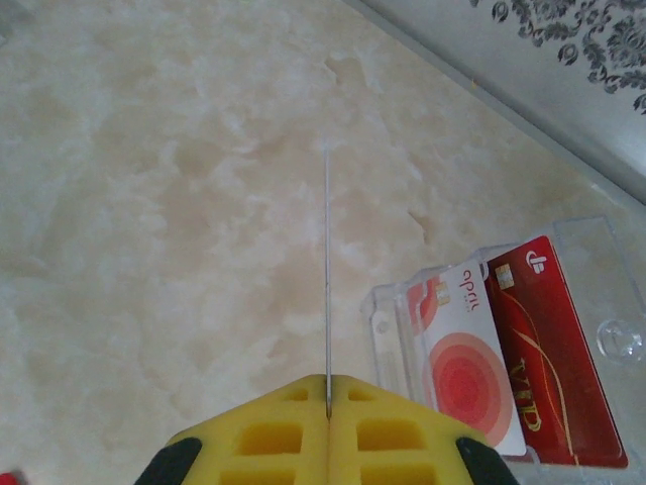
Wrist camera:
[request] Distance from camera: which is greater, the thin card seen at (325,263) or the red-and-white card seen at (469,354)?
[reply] thin card
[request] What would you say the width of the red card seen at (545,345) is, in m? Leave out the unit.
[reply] 0.036
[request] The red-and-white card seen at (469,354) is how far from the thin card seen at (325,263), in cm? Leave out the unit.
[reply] 11.3
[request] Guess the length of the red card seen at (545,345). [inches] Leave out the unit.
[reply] 3.5
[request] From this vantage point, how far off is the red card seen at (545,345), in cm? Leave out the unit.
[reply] 16.6
